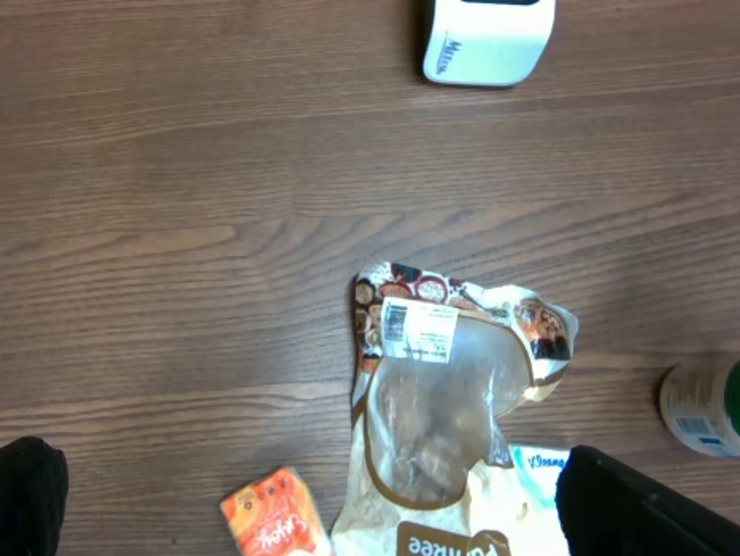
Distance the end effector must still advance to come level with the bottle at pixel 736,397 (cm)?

17.3 centimeters

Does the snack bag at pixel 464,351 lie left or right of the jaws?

right

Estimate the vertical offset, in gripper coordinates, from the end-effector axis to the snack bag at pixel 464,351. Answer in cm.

10.0 centimeters down

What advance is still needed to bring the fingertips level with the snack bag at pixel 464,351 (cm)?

19.3 centimeters

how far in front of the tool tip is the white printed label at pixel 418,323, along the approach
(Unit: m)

0.212 meters

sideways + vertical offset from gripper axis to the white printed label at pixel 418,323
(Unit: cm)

7.1 centimeters right and 9.1 centimeters down

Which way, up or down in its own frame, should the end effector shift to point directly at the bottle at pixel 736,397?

down

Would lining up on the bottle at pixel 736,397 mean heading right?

yes

